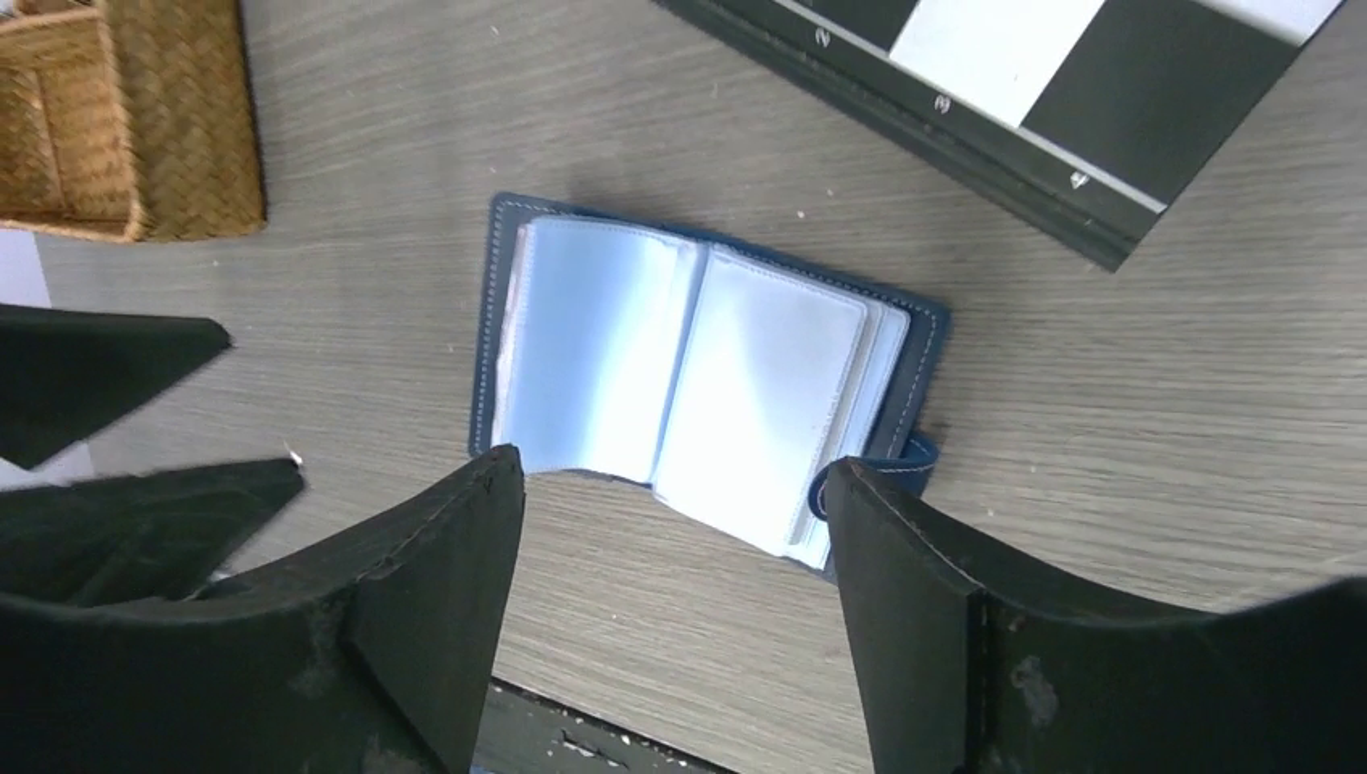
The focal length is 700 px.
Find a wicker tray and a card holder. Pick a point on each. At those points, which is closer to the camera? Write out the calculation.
Wicker tray: pixel (129, 168), depth ≈ 31.9 cm
Card holder: pixel (880, 366), depth ≈ 21.4 cm
Compare the depths: 21.4 < 31.9
Answer: card holder
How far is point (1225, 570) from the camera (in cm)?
18.7
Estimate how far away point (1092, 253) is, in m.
0.155
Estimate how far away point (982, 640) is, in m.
0.074
